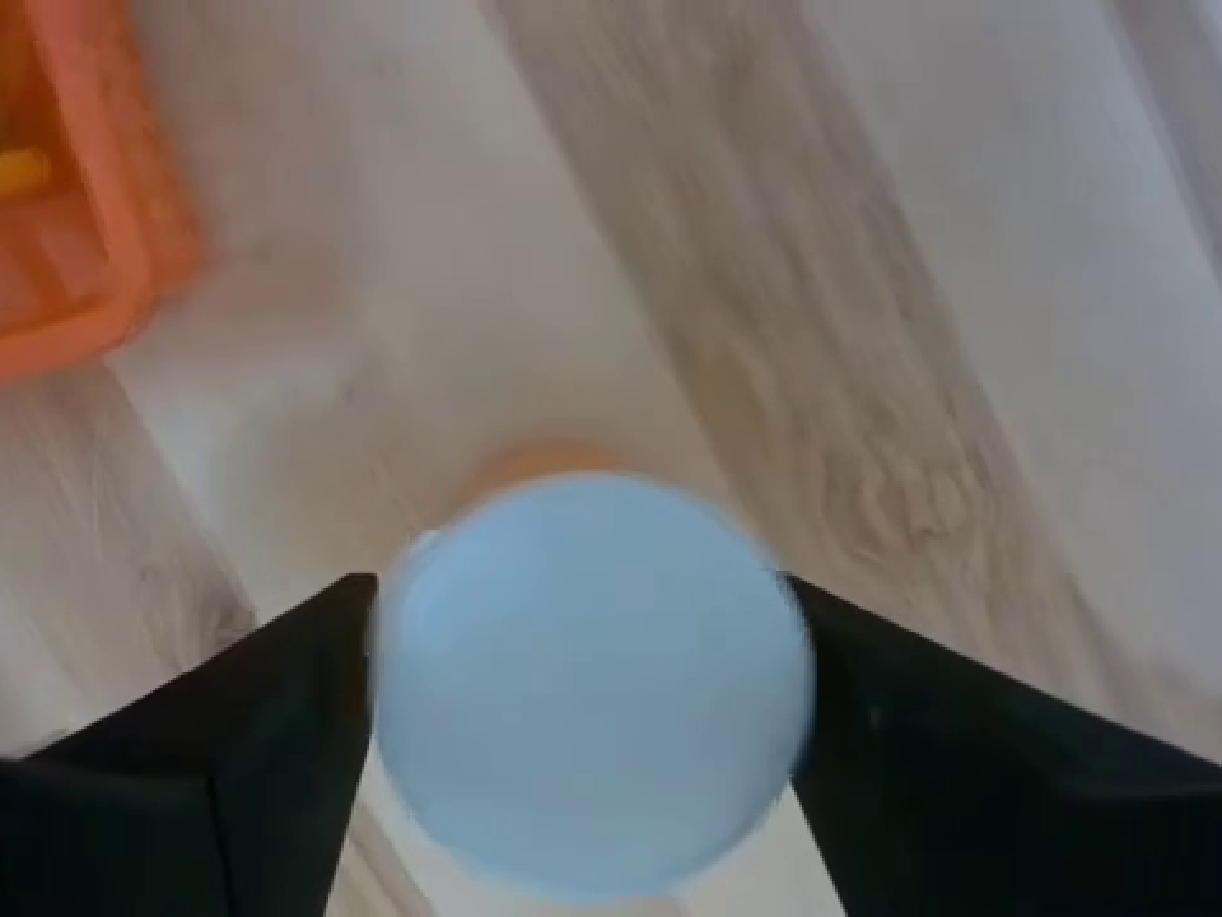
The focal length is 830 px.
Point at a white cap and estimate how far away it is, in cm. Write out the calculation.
Location: (586, 683)
Edges: (382, 589), (790, 775)
Size in pixels = √((790 − 382)² + (775 − 589)²) = 448 px
Actual size ≈ 4.6 cm
Depth = focal length × actual size / size in pixels = 830 × 4.6 / 448 = 8.5 cm
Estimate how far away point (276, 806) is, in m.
0.071
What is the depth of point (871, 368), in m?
0.144
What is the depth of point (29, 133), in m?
0.137
